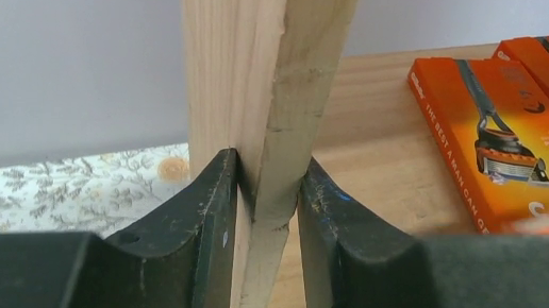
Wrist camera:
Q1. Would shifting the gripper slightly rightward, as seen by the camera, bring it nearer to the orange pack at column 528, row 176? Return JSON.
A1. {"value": "yes"}

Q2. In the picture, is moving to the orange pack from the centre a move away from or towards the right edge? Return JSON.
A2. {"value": "towards"}

